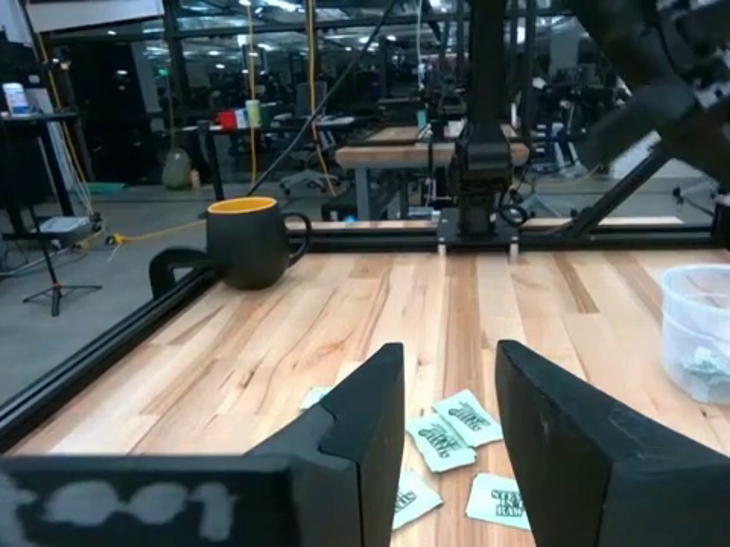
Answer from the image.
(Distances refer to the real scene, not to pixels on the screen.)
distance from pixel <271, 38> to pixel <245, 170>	1.08 metres
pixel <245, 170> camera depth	4.16 metres
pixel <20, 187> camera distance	3.62 metres
